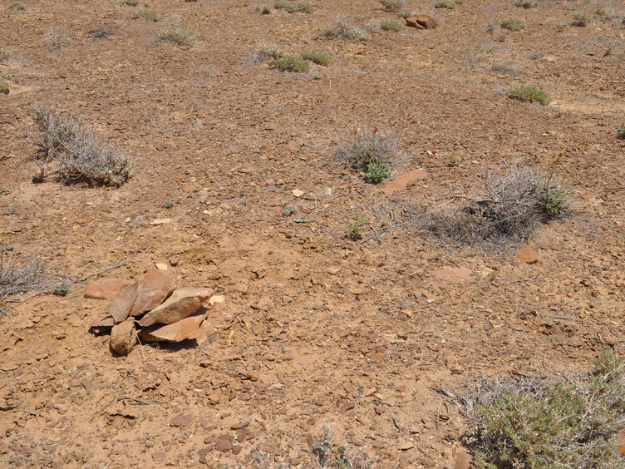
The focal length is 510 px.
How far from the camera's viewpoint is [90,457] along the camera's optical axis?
2.71m

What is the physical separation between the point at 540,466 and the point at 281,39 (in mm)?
9315

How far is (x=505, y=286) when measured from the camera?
389cm

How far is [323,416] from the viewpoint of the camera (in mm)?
2913

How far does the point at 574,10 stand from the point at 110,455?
15.1 m

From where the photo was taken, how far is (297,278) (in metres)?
3.96

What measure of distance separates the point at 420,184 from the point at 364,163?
26.4 inches

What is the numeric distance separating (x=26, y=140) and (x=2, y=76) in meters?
2.41

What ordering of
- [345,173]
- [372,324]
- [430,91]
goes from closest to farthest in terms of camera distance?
[372,324]
[345,173]
[430,91]

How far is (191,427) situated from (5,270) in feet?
6.55

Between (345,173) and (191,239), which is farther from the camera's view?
(345,173)

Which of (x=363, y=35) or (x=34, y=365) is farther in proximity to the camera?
(x=363, y=35)

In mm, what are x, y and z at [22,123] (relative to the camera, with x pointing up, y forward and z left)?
(1370, 6419, 3573)

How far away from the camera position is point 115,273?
400cm

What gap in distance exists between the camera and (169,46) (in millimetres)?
9306

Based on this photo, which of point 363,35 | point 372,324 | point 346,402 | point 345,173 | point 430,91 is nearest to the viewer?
point 346,402

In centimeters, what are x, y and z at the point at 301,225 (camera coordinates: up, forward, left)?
(8, 459, 10)

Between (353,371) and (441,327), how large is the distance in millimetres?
748

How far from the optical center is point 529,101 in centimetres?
746

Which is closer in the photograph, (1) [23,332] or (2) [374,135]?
(1) [23,332]

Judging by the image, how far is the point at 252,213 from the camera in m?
4.77

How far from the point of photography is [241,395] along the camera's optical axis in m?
3.04

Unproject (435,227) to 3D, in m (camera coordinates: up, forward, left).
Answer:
(0.06, 4.46, -1.08)
